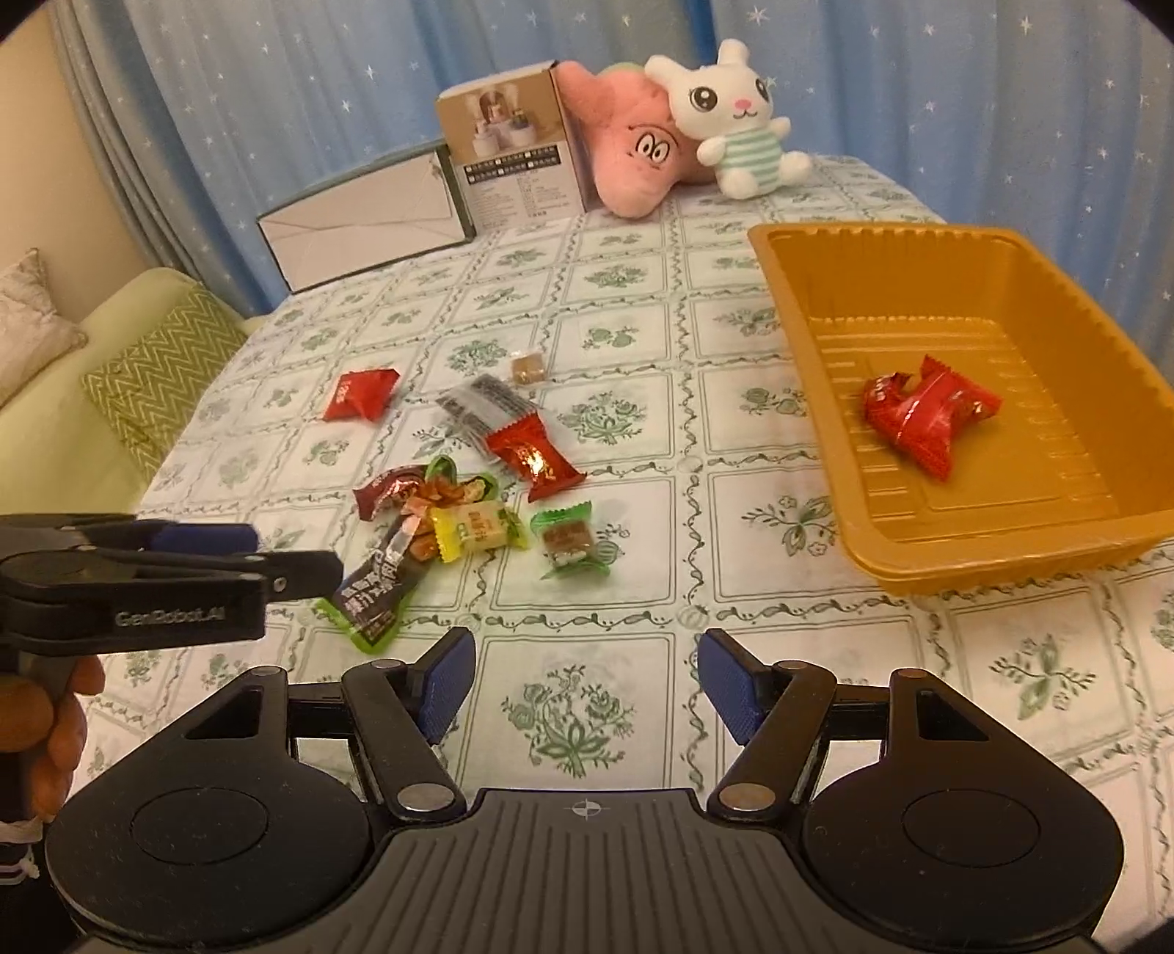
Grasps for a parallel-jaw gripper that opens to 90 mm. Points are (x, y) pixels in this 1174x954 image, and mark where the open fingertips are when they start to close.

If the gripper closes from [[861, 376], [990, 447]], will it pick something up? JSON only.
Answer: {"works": true}

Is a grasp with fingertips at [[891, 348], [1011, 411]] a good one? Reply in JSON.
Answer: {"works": false, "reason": "misses"}

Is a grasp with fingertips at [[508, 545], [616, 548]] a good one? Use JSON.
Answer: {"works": false, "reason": "blocked"}

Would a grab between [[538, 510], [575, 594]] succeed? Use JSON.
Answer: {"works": true}

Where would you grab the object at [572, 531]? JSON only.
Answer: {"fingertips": [[533, 597], [606, 493]]}

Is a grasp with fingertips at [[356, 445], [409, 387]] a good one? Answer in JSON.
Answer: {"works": false, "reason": "misses"}

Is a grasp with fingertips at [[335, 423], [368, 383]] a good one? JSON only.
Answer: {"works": true}

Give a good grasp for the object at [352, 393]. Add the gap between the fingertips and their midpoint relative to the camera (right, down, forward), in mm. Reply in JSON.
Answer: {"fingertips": [[347, 437], [411, 364]], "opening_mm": 80, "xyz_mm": [-149, -80, 375]}

